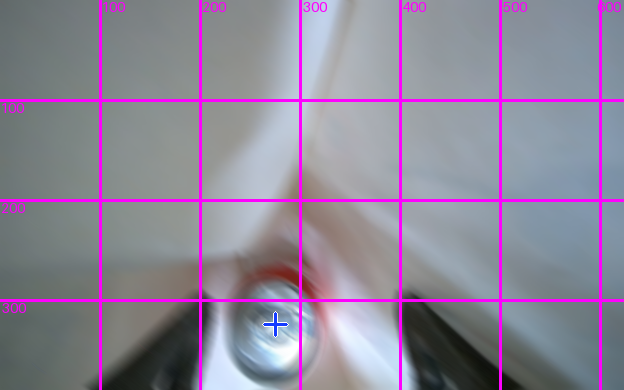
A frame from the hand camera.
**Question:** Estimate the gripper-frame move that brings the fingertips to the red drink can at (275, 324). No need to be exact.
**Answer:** 2 cm to the left, 4 cm down and 2 cm forward, relative to the hand.

